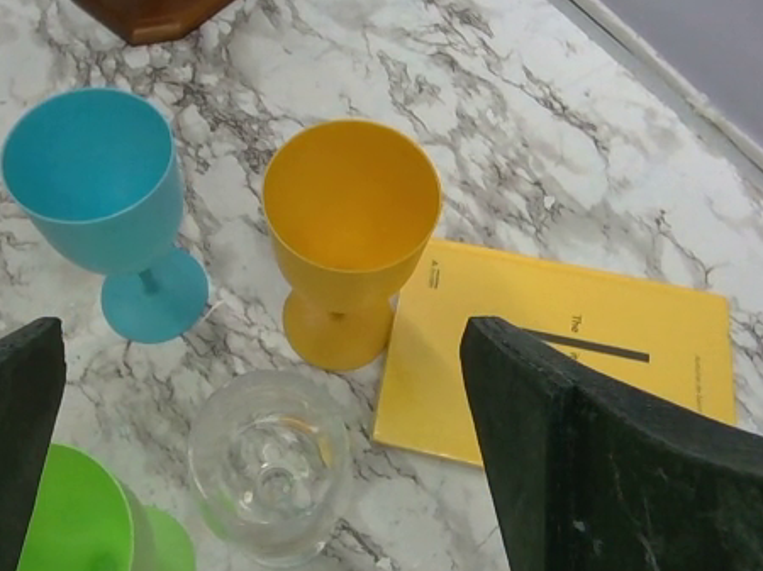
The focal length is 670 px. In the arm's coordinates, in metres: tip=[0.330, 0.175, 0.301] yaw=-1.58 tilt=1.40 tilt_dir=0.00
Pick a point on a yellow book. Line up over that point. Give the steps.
Yellow book: pixel (655, 336)
Going straight down, the gripper lands at: (282, 515)
Error right in the image ≈ 0.243 m
Error up in the image ≈ 0.103 m
Image right, in the arm's axes = (cos(yaw), sin(yaw)) = (cos(-1.58), sin(-1.58)) = (-0.009, -1.000)
Image up, in the arm's axes = (-sin(yaw), cos(yaw)) = (1.000, -0.009)
Move = error right * image right + error up * image up = 0.243 * (-0.009, -1.000) + 0.103 * (1.000, -0.009) = (0.101, -0.244) m
Goal = tip + move = (0.330, 0.175) + (0.101, -0.244) = (0.431, -0.069) m
Distance to move = sqrt(0.101^2 + (-0.244)^2) = 0.264 m
Lined up before the move (within 0.02 m)? 0.264 >= 0.02, so no
